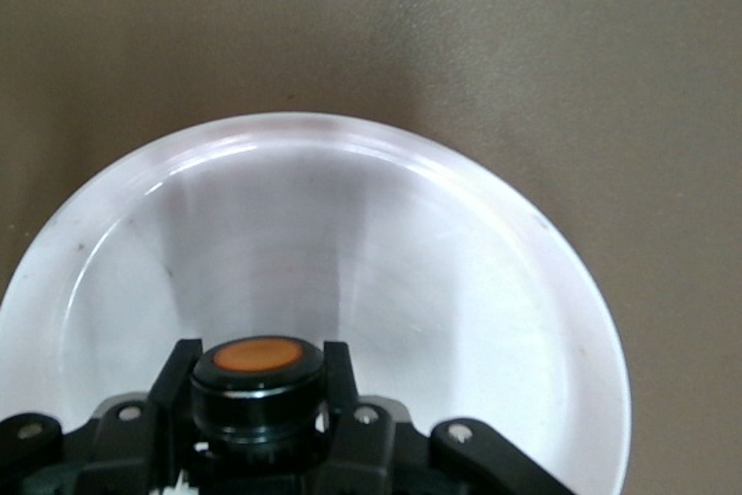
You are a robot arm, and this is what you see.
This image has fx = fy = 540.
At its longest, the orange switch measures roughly 0.026 m.
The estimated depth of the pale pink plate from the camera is 0.157 m.
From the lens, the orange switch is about 0.146 m away.
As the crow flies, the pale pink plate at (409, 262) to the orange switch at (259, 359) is 0.051 m.
